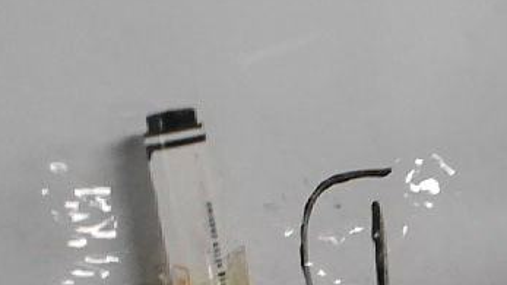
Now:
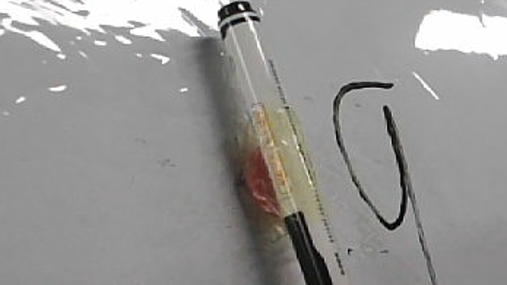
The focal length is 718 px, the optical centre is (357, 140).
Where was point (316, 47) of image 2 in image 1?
[294, 130]
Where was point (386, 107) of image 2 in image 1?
[376, 203]
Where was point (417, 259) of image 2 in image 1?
out of view
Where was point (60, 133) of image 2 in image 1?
out of view
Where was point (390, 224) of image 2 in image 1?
out of view
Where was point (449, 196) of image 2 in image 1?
out of view
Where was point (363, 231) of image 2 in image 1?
out of view
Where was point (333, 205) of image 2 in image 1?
out of view
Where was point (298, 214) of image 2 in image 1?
out of view
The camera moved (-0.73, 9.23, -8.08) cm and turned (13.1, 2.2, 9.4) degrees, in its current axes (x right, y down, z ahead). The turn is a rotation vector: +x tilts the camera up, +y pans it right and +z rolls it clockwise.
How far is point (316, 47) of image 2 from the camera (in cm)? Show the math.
In image 1: (294, 130)
Lens distortion: small
Without the rotation = (294, 130) rotated by (-13.1, -2.2, -9.4) degrees = (277, 309)
Shift in y = 309 − 47 = 262 px
Pixels from centre = 309 − 140 = 169 px
Depth = (focal length × move down − pixels from centre × move ahead) ÷ shift = (718 × 9.23 − 169 × (-8.08)) ÷ 262 = (6627.14 − (-1365.52)) ÷ 262 = 7992.66 ÷ 262 = 30.5 cm
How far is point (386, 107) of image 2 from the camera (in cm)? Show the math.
In image 1: (376, 203)
Lens distortion: small
Without the rotation = (376, 203) rotated by (-13.1, -2.2, -9.4) degrees = (373, 372)
Shift in y = 372 − 107 = 265 px
Pixels from centre = 372 − 140 = 232 px
Depth = (focal length × move down − pixels from centre × move ahead) ÷ shift = (718 × 9.23 − 232 × (-8.08)) ÷ 265 = (6627.14 − (-1874.56)) ÷ 265 = 8501.7 ÷ 265 = 32.1 cm
